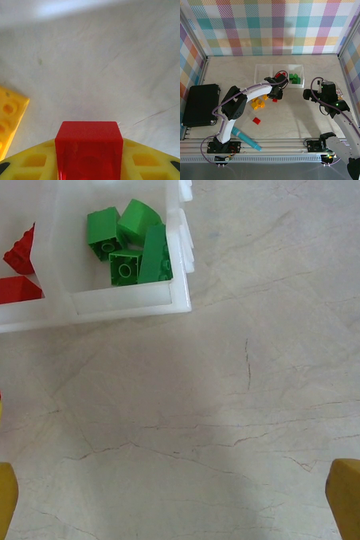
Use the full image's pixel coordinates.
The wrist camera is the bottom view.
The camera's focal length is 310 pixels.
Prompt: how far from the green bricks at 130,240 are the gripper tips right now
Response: Distance is 28.4 centimeters.

